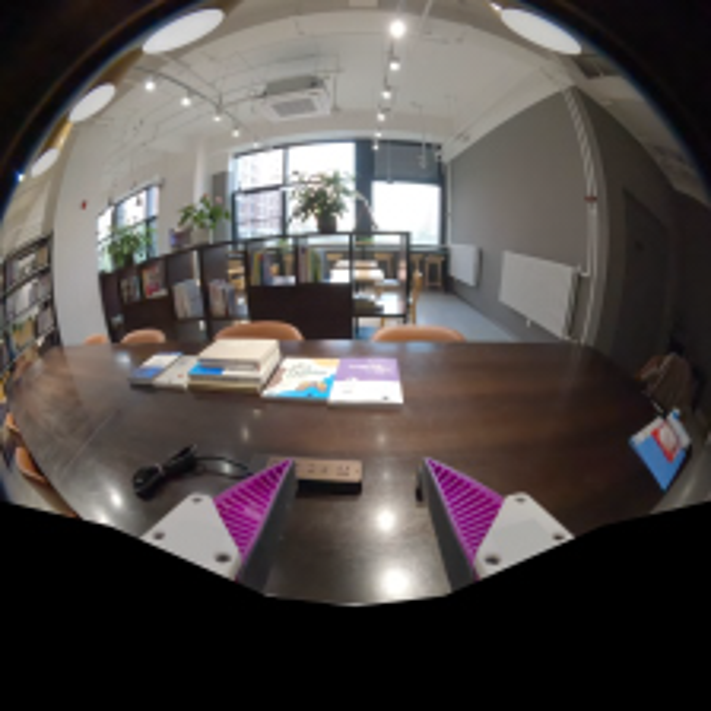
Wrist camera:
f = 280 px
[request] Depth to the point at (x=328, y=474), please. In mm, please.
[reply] 471
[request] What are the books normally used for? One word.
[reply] Reading
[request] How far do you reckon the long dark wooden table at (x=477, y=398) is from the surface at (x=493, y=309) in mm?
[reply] 3840
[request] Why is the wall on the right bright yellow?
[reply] The wall on the right is gray, not bright yellow.
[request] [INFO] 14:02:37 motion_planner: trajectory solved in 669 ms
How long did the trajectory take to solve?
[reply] The trajectory was solved in 669 ms.
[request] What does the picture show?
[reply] A fisheye view of a room with a dark table holding books and a power strip with a black cable, with a gripper in front and shelves, plants and windows behind.
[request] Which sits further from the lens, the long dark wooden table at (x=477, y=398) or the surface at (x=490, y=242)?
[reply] surface at (x=490, y=242)
